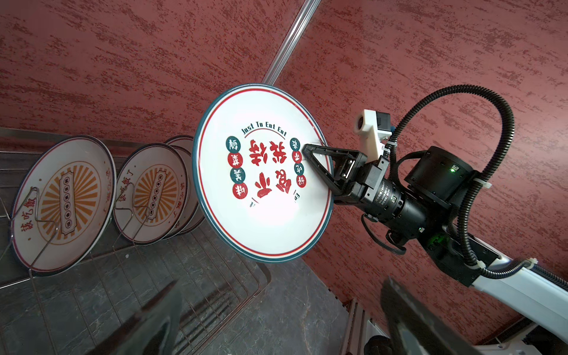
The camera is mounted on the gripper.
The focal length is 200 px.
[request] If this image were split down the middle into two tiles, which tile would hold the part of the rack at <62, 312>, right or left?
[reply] left
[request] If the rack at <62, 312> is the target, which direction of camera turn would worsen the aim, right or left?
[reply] right
